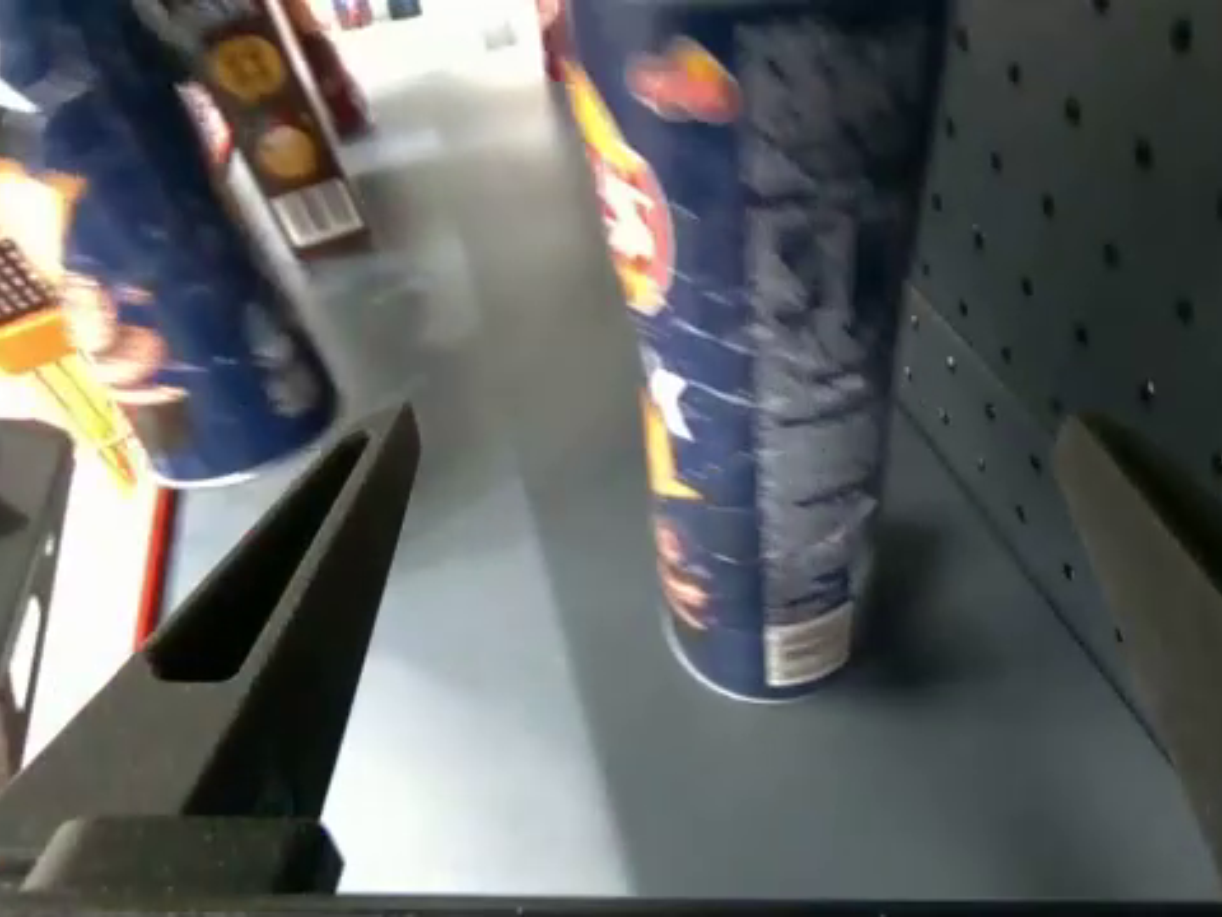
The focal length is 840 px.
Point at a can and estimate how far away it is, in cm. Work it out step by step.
Pixel: (187, 332)
Edge pixels: (35, 264), (213, 181)
Span in pixels = sqrt((213 - 35)**2 + (264 - 181)**2) = 196 px
True span ~ 5.2 cm
Depth = focal length * true span / span in pixels = 840 * 5.2 / 196 = 22.3 cm
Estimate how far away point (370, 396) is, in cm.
36.5
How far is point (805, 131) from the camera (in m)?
0.133
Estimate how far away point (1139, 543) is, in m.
0.099
